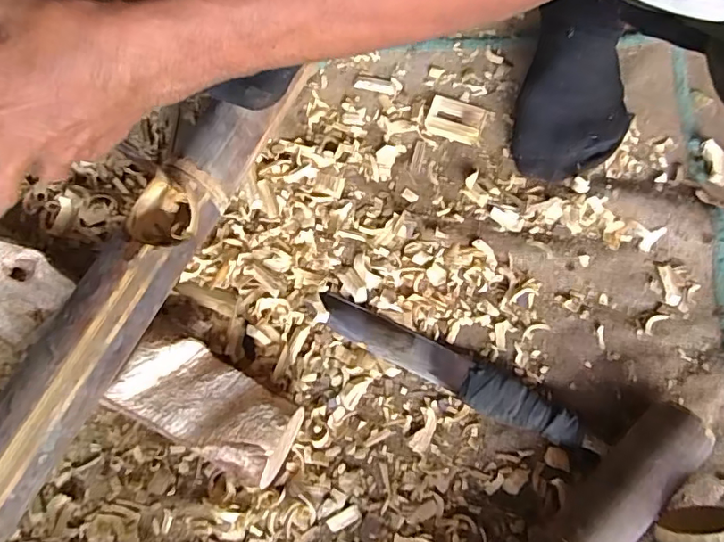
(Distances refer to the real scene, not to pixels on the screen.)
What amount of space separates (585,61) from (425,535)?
42.9 cm

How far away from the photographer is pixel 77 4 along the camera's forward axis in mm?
262

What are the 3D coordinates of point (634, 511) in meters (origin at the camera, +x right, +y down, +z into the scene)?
(0.198, 0.175, 0.394)

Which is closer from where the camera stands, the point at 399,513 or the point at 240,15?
the point at 240,15

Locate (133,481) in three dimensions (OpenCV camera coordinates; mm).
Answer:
(-189, 175, 437)

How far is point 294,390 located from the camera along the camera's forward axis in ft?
1.518

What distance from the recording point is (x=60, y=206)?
18.85 inches

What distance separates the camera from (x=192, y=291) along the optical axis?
473 millimetres

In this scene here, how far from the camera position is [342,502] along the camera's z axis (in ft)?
1.446

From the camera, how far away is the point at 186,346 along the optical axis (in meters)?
0.428

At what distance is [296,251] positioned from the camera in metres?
0.489

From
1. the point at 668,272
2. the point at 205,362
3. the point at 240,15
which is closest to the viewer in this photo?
the point at 240,15

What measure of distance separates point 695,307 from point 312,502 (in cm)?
37.5

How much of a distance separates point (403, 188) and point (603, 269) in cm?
19.7

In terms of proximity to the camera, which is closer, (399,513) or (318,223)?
(399,513)

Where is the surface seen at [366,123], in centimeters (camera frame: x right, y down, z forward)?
(0.4, -14.6, 52.6)

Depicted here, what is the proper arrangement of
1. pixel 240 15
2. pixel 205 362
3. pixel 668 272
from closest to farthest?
pixel 240 15, pixel 205 362, pixel 668 272

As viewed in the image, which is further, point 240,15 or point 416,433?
point 416,433

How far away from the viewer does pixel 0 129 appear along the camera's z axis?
286 mm

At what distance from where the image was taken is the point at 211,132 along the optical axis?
427mm

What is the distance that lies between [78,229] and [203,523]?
0.283 m

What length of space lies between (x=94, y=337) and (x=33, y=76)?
0.592ft

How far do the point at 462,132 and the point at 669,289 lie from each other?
0.777 feet
